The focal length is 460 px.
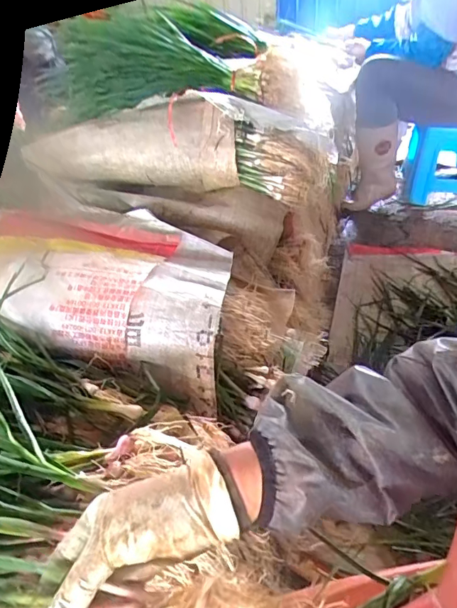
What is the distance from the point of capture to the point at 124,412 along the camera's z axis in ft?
1.711

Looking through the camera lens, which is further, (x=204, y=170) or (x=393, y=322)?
(x=393, y=322)

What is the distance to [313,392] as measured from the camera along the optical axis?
343 mm

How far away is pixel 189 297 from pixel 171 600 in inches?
14.97

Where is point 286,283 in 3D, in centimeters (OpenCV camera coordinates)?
(11.9, -4.1, 94.3)

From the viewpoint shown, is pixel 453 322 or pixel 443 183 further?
pixel 443 183

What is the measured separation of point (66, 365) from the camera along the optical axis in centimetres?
57.7

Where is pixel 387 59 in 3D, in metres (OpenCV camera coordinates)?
(0.450, -0.694, 1.307)

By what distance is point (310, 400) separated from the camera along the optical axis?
34.3 cm

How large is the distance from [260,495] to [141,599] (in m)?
0.096

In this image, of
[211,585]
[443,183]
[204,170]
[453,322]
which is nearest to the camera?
[211,585]

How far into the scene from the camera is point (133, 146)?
3.030 ft

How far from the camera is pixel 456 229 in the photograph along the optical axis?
164.8 centimetres

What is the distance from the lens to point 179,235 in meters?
0.747

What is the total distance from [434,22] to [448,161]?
34.38 inches

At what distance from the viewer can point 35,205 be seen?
80.5cm

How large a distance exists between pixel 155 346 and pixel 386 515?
352 mm

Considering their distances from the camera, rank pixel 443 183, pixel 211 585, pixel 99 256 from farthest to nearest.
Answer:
pixel 443 183
pixel 99 256
pixel 211 585

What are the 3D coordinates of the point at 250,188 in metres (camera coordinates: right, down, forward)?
(0.045, -0.235, 0.933)

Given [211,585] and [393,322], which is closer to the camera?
[211,585]

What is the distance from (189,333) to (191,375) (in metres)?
0.056

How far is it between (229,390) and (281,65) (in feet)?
2.295

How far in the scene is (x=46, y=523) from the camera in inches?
15.88
